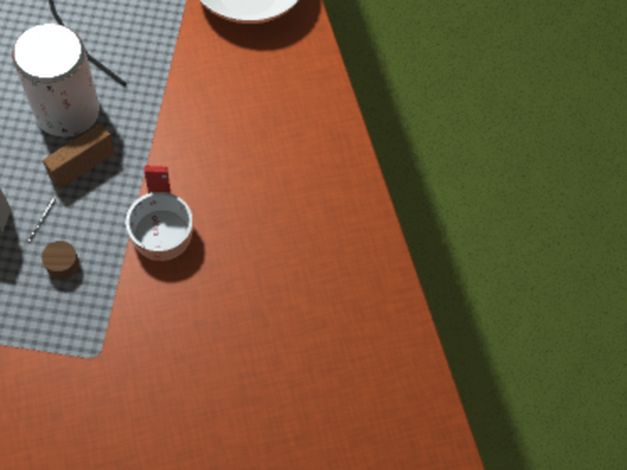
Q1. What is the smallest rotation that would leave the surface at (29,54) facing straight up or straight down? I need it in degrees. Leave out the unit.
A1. 0

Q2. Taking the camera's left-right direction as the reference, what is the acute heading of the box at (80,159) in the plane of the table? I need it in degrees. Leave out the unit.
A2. 41

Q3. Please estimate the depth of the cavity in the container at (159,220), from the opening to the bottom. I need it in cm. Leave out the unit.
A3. 3

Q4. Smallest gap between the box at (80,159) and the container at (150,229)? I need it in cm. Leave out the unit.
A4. 8

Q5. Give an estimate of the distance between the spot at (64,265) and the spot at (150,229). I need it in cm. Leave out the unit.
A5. 10

